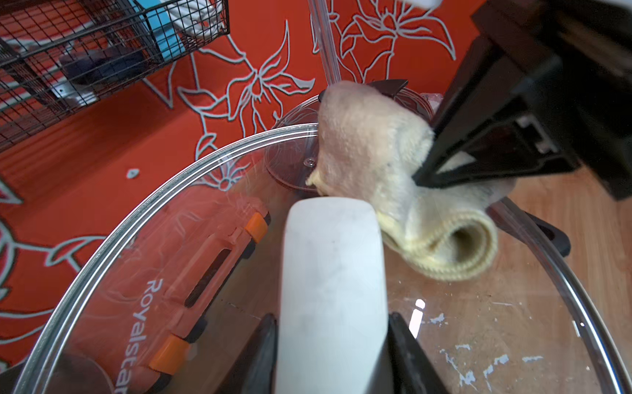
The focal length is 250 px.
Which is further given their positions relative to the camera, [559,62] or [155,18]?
[155,18]

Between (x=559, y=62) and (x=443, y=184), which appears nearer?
(x=559, y=62)

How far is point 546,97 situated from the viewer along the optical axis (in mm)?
89

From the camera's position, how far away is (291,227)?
0.094 meters

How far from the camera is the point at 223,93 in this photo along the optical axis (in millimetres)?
543

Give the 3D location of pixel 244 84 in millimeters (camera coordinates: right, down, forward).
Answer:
(-165, -247, 575)

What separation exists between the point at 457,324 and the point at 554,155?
226 mm

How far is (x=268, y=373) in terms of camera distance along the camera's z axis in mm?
76

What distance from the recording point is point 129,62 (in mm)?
306

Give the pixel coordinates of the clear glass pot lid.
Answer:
(160, 248)

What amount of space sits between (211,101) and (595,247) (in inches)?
26.11

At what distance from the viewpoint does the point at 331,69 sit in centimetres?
76.8

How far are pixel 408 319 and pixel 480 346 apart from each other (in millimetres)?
74

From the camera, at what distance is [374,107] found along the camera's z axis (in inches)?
5.72

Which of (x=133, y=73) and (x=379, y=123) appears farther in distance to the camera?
(x=133, y=73)

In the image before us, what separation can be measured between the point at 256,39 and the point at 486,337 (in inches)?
25.99

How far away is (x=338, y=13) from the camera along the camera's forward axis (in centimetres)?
64.0

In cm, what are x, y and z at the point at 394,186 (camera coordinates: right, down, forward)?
(4.7, -0.6, 14.2)
